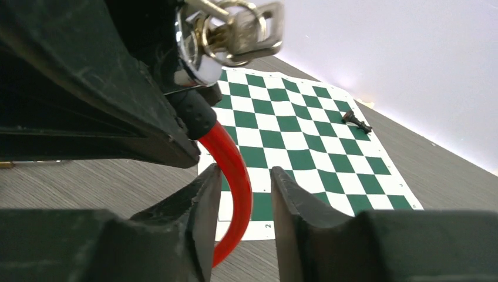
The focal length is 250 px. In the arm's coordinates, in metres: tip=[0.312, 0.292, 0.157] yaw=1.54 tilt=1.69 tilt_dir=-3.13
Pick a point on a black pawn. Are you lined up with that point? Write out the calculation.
Black pawn: at (348, 117)
Spot straight below the gripper: (206, 261)
Offset right in the picture ≈ 0.225 m
Offset up in the picture ≈ 0.276 m
Picture right, in the arm's axes = (cos(yaw), sin(yaw)) = (cos(1.54), sin(1.54)) = (0.031, 1.000)
Picture up, in the arm's axes = (-sin(yaw), cos(yaw)) = (-1.000, 0.031)
Move = offset right × picture right + offset up × picture up = 0.225 × (0.031, 1.000) + 0.276 × (-1.000, 0.031) = (-0.269, 0.234) m
Target = tip + move = (0.312, 0.292) + (-0.269, 0.234) = (0.043, 0.526) m
Length of the move = √((-0.269)² + 0.234²) = 0.357 m
Lined up (within 0.02 m)? 0.357 ≥ 0.02, so no
